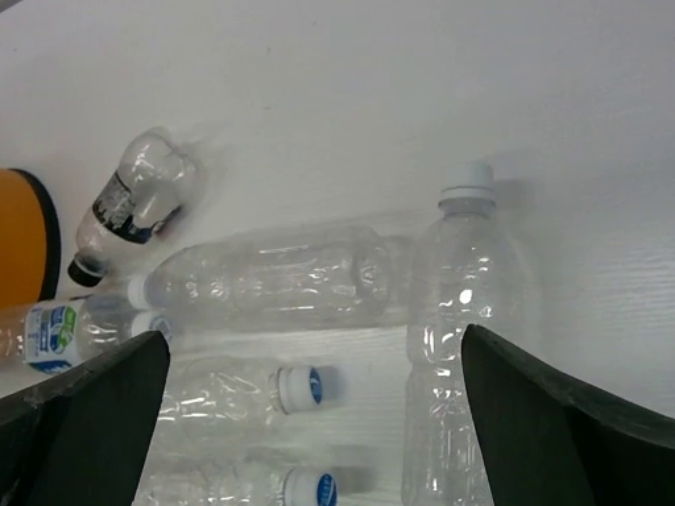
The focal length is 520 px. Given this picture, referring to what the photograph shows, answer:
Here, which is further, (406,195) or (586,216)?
(406,195)

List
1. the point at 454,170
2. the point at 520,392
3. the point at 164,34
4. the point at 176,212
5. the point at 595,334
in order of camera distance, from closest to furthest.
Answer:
1. the point at 520,392
2. the point at 595,334
3. the point at 454,170
4. the point at 176,212
5. the point at 164,34

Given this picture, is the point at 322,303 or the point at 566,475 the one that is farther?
the point at 322,303

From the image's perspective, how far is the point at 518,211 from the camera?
318 mm

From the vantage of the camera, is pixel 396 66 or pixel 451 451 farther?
pixel 396 66

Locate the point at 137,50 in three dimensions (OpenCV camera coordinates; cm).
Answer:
(-19.5, -19.8, 51.1)

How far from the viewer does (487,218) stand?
32.5 centimetres

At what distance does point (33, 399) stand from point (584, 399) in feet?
0.321

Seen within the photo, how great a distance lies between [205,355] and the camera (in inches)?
16.16

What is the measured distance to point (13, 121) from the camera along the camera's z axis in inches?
23.54

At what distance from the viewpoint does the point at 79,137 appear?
0.533 meters

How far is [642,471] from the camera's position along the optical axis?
2.43 inches

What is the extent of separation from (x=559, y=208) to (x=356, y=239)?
130 millimetres

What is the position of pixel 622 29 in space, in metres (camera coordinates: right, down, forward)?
(0.167, -0.130, 0.307)

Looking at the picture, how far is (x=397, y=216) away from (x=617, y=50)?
0.162 meters

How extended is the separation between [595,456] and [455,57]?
0.326m

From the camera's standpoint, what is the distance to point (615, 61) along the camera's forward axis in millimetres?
306

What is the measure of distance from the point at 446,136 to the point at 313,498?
0.244 meters

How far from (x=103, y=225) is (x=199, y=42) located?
0.188 m

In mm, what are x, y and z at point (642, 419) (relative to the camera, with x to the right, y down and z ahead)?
(48, 26, 80)

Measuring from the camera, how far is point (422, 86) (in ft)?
1.184

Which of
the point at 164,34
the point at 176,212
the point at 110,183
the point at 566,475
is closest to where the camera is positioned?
the point at 566,475

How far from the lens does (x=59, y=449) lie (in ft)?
0.294
